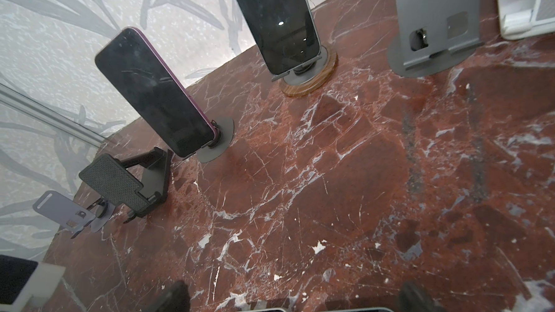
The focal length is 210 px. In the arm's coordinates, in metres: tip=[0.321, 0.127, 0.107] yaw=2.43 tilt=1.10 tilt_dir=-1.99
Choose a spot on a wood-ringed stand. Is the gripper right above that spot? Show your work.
Wood-ringed stand: pixel (310, 76)
Spot straight below the gripper: (350, 299)
Gap right in the image ≈ -0.011 m
Gap up in the image ≈ 0.253 m
Image right, in the arm's axes = (cos(yaw), sin(yaw)) = (cos(2.43), sin(2.43)) = (-0.757, 0.653)
Image up, in the arm's axes = (-sin(yaw), cos(yaw)) = (-0.653, -0.757)
Move = gap right × image right + gap up × image up = -0.011 × (-0.757, 0.653) + 0.253 × (-0.653, -0.757) = (-0.157, -0.199) m
New position = tip + move = (0.321, 0.127) + (-0.157, -0.199) = (0.164, -0.072) m
Length of the move = √((-0.157)² + (-0.199)²) = 0.253 m
Lined up (within 0.02 m)? 0.253 ≥ 0.02, so no
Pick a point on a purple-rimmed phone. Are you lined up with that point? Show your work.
Purple-rimmed phone: pixel (151, 92)
Spot straight below the gripper: (350, 299)
Gap right in the image ≈ -0.185 m
Gap up in the image ≈ 0.214 m
Image right, in the arm's axes = (cos(yaw), sin(yaw)) = (cos(2.43), sin(2.43)) = (-0.757, 0.653)
Image up, in the arm's axes = (-sin(yaw), cos(yaw)) = (-0.653, -0.757)
Move = gap right × image right + gap up × image up = -0.185 × (-0.757, 0.653) + 0.214 × (-0.653, -0.757) = (0.000, -0.283) m
New position = tip + move = (0.321, 0.127) + (0.000, -0.283) = (0.321, -0.156) m
Length of the move = √(0.000² + (-0.283)²) = 0.283 m
Lined up (within 0.02 m)? 0.283 ≥ 0.02, so no
